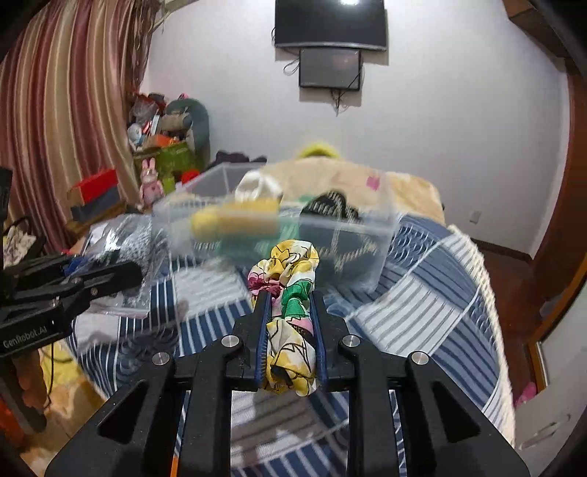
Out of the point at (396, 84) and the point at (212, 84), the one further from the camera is the point at (212, 84).
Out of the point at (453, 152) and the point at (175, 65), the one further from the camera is the point at (175, 65).
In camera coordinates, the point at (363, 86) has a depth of 112.9 centimetres.
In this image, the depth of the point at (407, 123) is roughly 116.8 centimetres.
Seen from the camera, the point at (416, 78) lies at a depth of 97.0 centimetres.
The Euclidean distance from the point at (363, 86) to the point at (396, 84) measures 22.3 centimetres.
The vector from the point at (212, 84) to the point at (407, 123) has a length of 145.1 centimetres.
